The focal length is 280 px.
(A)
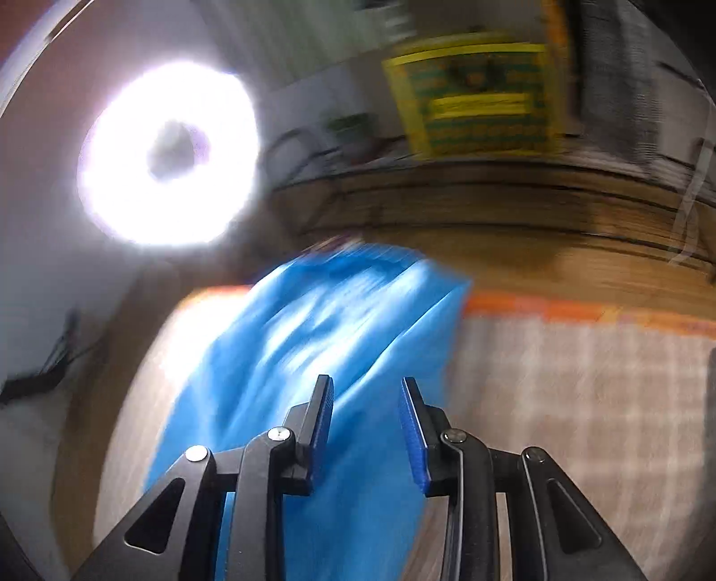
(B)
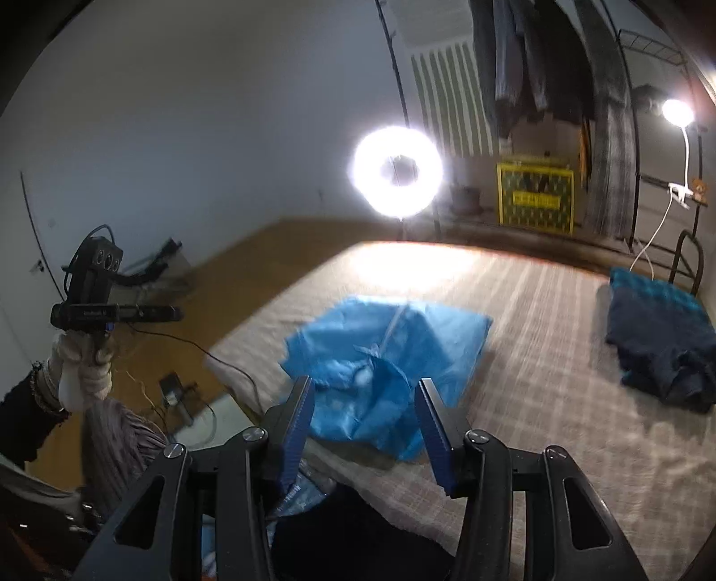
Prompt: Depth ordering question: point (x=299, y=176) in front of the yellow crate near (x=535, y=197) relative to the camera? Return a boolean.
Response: False

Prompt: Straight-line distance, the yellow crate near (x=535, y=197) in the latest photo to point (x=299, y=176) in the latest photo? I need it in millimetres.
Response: 2222 mm

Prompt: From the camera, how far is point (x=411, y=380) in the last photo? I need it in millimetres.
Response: 376 mm

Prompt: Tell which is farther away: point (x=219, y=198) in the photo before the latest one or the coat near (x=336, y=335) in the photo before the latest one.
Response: Point (x=219, y=198) in the photo before the latest one

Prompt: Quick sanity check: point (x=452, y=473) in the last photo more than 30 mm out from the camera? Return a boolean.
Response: True

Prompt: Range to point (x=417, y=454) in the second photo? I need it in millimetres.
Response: 316 mm

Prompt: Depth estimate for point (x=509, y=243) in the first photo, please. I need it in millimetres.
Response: 675 mm

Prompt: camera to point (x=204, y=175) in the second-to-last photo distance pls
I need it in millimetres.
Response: 350 mm

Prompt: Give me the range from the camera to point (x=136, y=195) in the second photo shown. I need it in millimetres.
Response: 1642 mm

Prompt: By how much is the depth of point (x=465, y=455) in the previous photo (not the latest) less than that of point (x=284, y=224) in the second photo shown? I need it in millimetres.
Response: 2735 mm

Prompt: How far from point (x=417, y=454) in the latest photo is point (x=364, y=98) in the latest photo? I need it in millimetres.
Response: 2109 mm

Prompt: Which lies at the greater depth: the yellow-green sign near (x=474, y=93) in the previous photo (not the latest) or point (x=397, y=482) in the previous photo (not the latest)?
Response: The yellow-green sign near (x=474, y=93) in the previous photo (not the latest)

